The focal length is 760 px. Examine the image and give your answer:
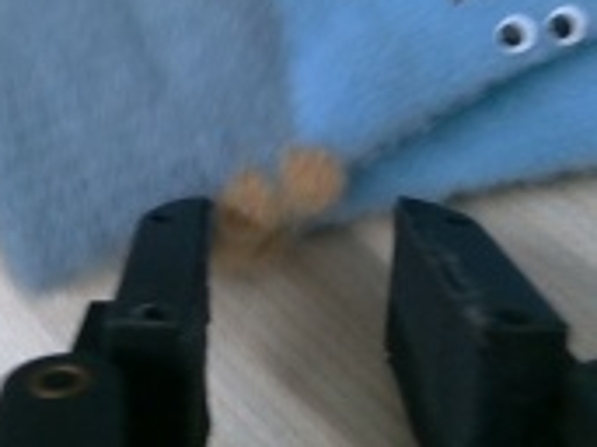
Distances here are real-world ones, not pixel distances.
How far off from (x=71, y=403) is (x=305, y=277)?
66 millimetres

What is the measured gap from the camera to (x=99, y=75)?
0.318ft

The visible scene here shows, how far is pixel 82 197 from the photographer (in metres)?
0.094

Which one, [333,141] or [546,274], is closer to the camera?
[333,141]

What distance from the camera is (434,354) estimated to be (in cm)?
8.1

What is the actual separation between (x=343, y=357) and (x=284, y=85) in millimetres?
47

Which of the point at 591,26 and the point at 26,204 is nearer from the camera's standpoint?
the point at 26,204

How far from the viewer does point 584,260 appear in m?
0.119

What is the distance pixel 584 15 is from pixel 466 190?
0.107ft

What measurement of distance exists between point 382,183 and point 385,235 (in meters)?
0.017

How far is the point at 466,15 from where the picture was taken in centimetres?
11.5

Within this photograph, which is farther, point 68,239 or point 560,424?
point 68,239

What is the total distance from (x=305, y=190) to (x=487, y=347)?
0.032 m

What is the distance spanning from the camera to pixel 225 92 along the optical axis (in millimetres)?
95

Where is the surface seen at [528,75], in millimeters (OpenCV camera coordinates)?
(35, -23, 119)

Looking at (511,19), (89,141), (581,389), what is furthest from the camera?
(511,19)

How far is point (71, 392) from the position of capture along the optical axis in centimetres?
6.4

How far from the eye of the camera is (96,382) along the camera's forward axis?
0.212ft

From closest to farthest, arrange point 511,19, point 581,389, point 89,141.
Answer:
point 581,389 → point 89,141 → point 511,19

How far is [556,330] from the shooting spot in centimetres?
7.0

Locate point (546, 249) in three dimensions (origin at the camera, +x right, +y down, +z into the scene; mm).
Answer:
(38, 4, 120)

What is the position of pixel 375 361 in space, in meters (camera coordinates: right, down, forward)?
(0.012, 0.021, 0.120)

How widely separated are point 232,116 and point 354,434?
0.179 feet
